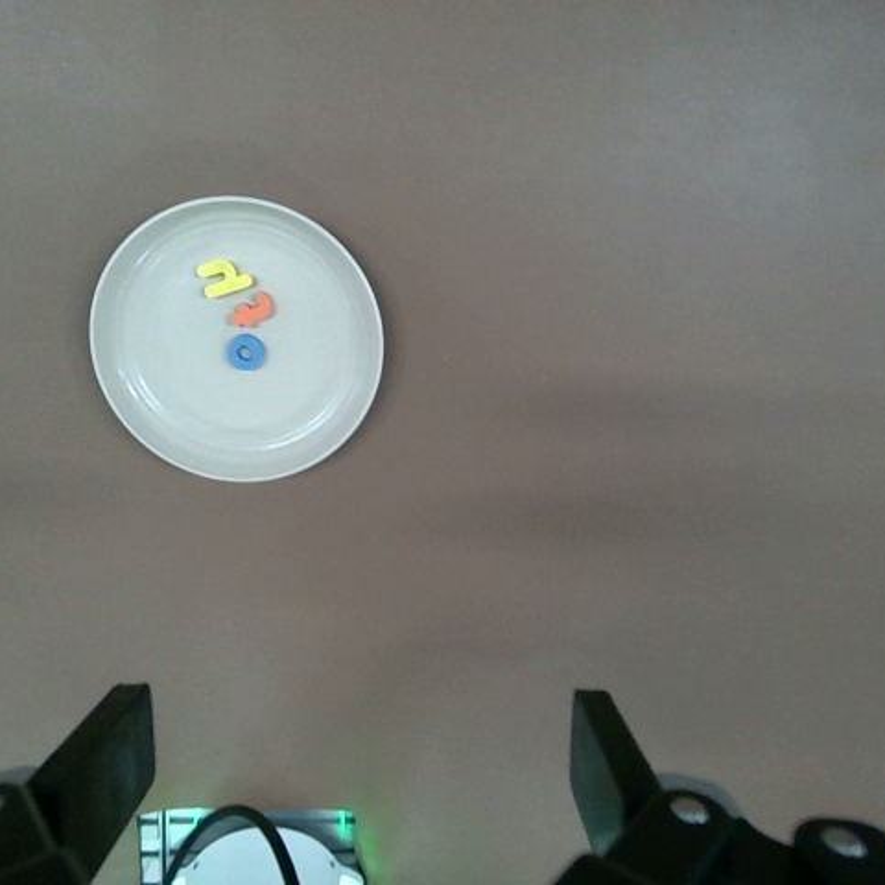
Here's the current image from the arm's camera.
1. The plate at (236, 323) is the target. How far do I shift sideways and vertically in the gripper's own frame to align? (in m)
Left 0.112 m, up 0.105 m
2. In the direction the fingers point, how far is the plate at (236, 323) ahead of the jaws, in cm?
35.4 cm
